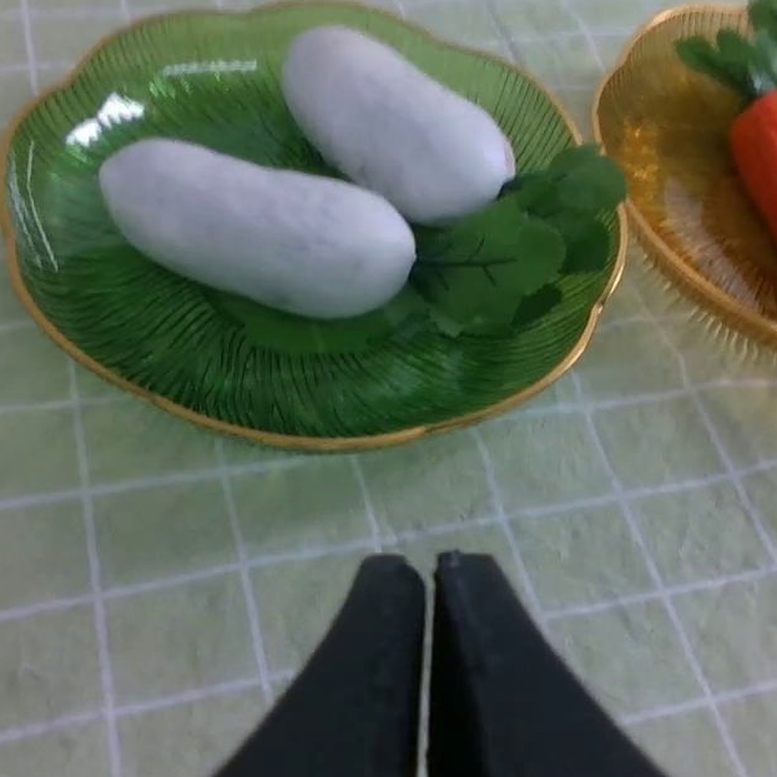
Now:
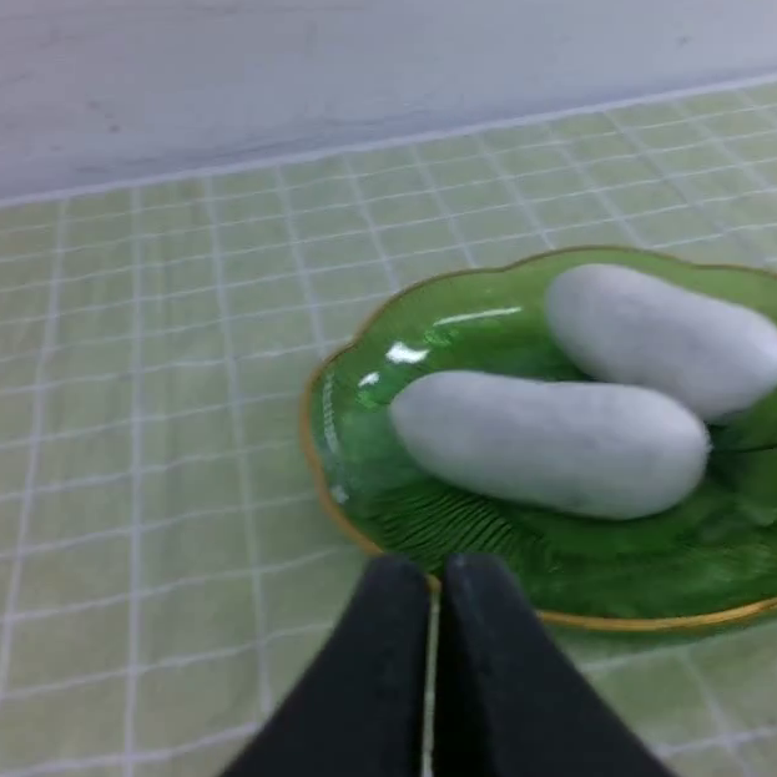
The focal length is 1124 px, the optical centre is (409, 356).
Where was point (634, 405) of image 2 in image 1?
[351, 210]
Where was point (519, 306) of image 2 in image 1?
[256, 61]
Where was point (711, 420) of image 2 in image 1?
[423, 224]
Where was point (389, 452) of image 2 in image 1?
[94, 216]
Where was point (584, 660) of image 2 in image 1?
[261, 458]
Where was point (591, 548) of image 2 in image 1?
[287, 341]
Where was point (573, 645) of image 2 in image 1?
[253, 442]
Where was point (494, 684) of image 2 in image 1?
on the gripper
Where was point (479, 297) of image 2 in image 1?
[207, 48]
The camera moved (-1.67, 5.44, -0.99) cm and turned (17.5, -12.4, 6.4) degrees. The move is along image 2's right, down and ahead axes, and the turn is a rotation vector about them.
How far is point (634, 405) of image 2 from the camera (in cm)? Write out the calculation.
Match in image 1: (351, 210)
Lens distortion: small
Corrected for the turn = (351, 210) rotated by (-17.5, 12.4, -6.4) degrees = (601, 551)
Parallax in y = 551 − 405 = 146 px
Pixels from centre = 551 − 356 = 195 px
Depth = (focal length × move down − pixels from centre × move ahead) / parallax = (1124 × 5.44 − 195 × (-0.99)) / 146 = (6114.56 − (-193.05)) / 146 = 6307.61 / 146 = 43.2 cm
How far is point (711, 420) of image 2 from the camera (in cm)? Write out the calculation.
Match in image 1: (423, 224)
Lens distortion: small
Corrected for the turn = (423, 224) rotated by (-17.5, 12.4, -6.4) degrees = (678, 557)
Parallax in y = 557 − 420 = 137 px
Pixels from centre = 557 − 356 = 201 px
Depth = (focal length × move down − pixels from centre × move ahead) / parallax = (1124 × 5.44 − 201 × (-0.99)) / 137 = (6114.56 − (-198.99)) / 137 = 6313.55 / 137 = 46.1 cm
